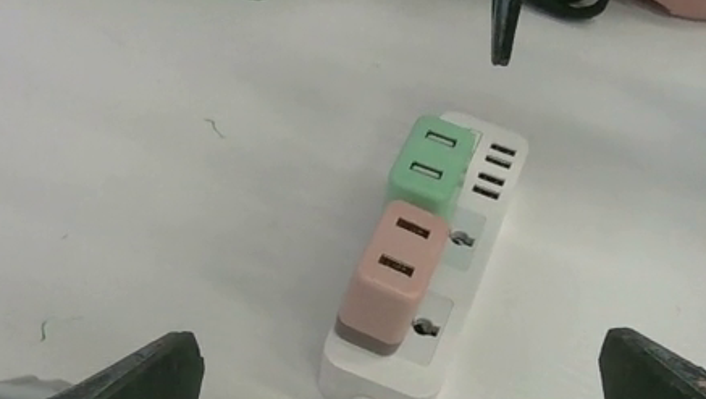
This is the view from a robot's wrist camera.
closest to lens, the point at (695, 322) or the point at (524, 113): The point at (695, 322).
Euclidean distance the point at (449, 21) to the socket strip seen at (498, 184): 16.8 cm.
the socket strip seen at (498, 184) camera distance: 32.9 cm.
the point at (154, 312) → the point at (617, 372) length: 22.4 cm.
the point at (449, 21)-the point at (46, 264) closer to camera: The point at (46, 264).
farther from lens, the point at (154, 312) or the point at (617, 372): The point at (154, 312).
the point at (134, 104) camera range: 38.6 cm.
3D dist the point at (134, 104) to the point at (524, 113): 21.6 cm.
